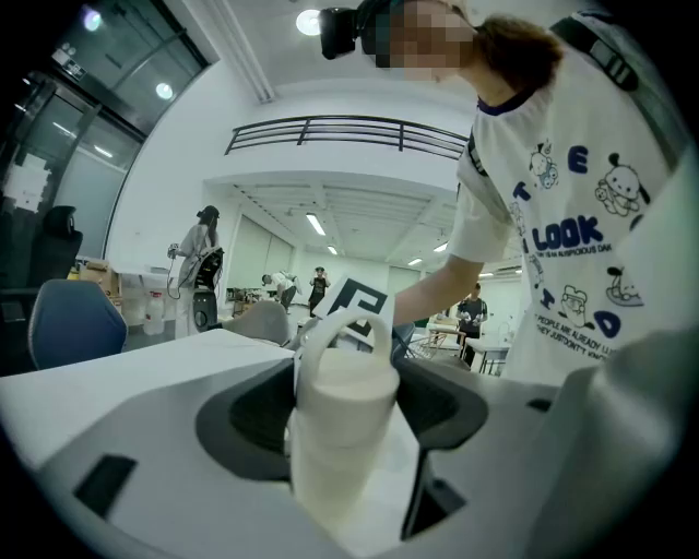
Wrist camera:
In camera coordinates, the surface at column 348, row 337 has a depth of 17 cm.
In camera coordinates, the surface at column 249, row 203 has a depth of 339 cm.
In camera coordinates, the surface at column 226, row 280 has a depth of 311 cm.
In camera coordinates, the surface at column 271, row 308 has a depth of 106 cm.
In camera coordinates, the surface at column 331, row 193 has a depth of 284 cm.
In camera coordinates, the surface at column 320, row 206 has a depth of 307 cm.
